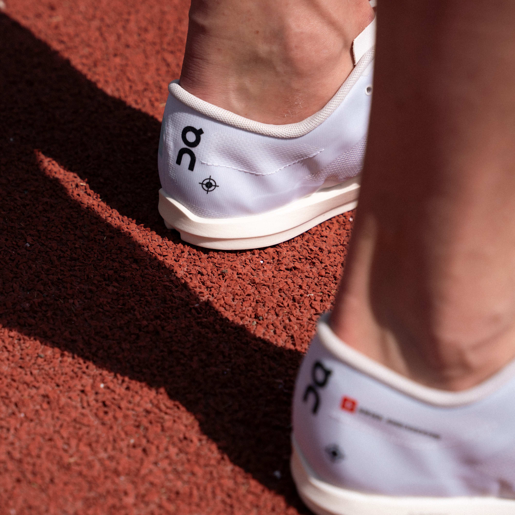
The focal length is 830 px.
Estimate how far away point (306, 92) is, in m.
0.474
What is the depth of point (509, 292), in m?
0.339
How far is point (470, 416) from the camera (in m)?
0.341
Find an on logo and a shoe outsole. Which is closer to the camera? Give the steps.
On logo: at (317, 383), depth ≈ 35.0 cm
Shoe outsole: at (262, 222), depth ≈ 48.2 cm
Comparison: 35.0 < 48.2
Answer: on logo
